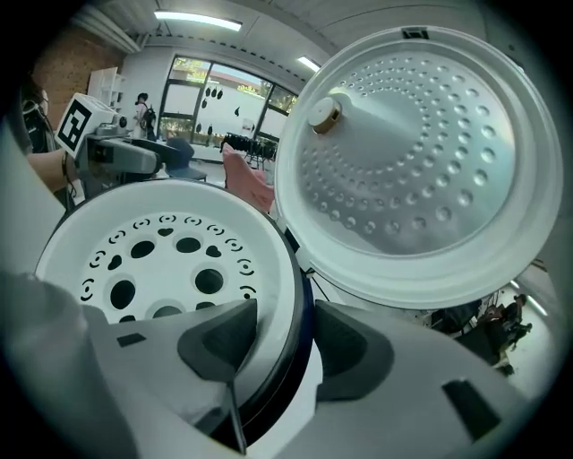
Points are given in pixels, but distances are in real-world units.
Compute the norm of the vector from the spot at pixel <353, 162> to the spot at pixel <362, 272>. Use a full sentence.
Measured in 3D, the distance from the spot at pixel <353, 162> to the spot at pixel <362, 272> is 3.5 in.

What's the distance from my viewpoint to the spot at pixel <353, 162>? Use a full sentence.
The z-distance from the camera to the spot at pixel <353, 162> is 4.0 in.

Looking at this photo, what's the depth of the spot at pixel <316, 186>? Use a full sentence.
The camera sees the spot at pixel <316, 186> at a depth of 5.4 in.

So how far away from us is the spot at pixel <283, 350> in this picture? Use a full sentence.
The distance from the camera to the spot at pixel <283, 350> is 2.9 in.

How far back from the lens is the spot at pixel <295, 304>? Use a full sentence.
The camera depth at the spot at pixel <295, 304> is 4.0 in.

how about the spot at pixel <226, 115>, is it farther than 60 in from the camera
yes

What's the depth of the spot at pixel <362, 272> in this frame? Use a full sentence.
Looking through the camera, the spot at pixel <362, 272> is about 3.4 in away.

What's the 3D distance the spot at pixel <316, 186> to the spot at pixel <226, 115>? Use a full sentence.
The spot at pixel <316, 186> and the spot at pixel <226, 115> are 158.7 in apart.

